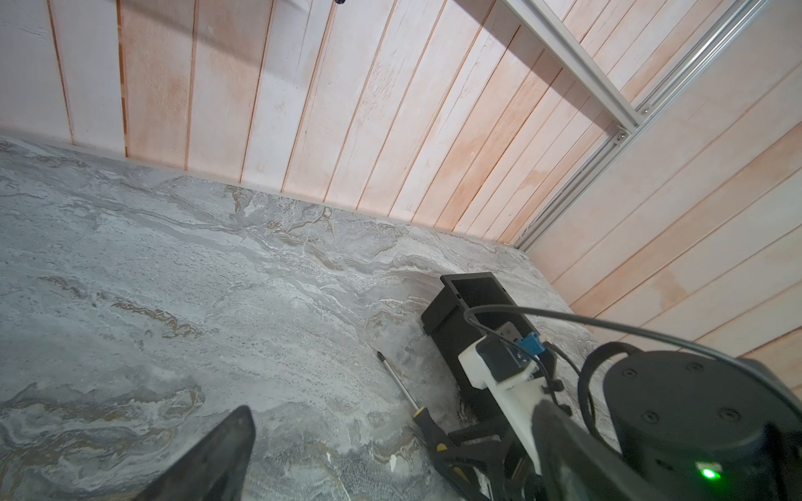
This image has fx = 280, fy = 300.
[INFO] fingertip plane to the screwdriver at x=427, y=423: 121 mm
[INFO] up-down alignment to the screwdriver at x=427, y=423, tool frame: 185 mm down
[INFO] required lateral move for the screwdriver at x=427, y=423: right
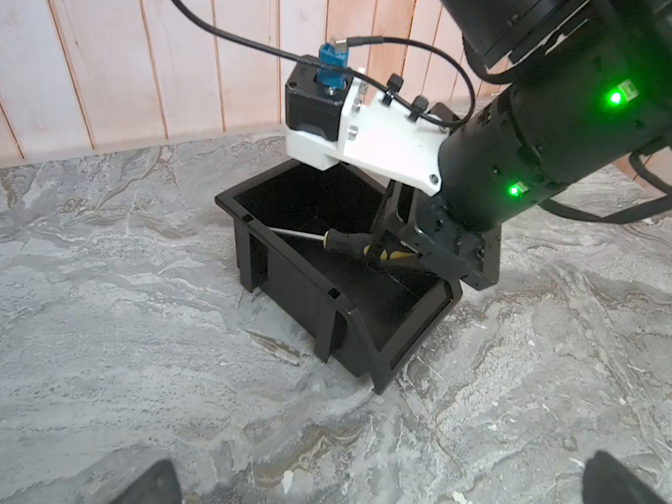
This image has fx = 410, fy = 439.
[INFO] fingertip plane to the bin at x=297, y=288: 199 mm
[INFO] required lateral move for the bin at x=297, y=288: left
